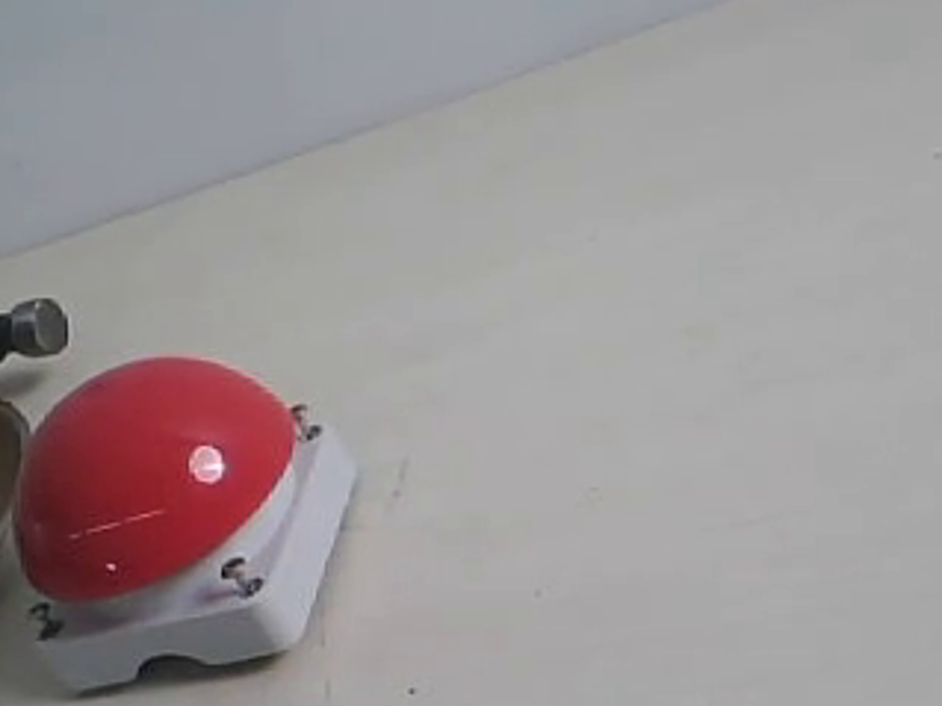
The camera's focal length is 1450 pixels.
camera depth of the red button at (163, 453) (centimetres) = 41
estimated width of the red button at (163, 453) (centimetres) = 9
